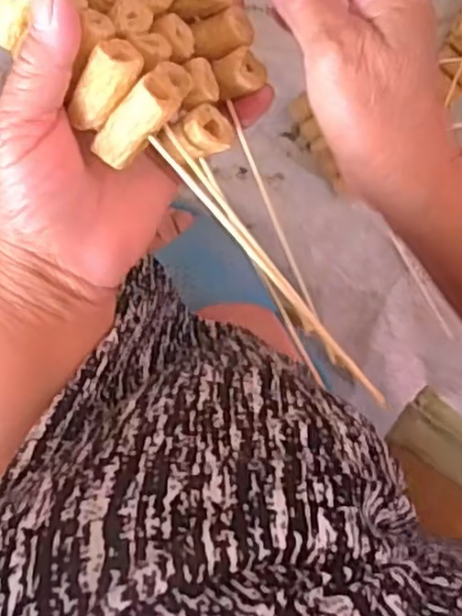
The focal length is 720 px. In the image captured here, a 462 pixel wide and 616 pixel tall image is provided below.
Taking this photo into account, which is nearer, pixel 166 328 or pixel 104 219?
pixel 104 219

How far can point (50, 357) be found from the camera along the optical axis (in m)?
0.284

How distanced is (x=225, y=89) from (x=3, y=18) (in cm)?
9.7

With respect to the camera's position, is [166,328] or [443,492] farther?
[443,492]

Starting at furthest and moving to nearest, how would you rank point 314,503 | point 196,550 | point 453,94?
point 453,94 > point 314,503 > point 196,550

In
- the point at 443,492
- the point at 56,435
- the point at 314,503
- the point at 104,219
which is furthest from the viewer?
the point at 443,492

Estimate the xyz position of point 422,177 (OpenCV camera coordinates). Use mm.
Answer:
(74, -51, 280)

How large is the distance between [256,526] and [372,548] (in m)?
0.038

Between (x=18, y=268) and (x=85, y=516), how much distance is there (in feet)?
0.431

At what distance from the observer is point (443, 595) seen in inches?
8.46

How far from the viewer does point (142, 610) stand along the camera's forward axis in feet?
0.516

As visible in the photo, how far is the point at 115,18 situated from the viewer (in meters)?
0.268

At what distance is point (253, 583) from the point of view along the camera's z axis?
0.562 feet

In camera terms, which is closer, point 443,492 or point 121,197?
point 121,197

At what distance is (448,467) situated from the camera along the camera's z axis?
49.1cm

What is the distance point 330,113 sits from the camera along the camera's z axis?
282 mm

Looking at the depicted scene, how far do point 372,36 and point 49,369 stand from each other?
0.592 ft

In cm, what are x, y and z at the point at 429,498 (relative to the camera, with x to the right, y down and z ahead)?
(13.0, 12.3, 50.5)

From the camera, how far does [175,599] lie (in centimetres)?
16.2

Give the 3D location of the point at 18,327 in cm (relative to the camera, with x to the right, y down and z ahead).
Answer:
(-8.3, 0.7, 27.7)

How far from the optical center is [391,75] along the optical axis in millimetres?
269

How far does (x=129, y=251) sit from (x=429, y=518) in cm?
31.3

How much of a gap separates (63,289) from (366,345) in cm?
34.9
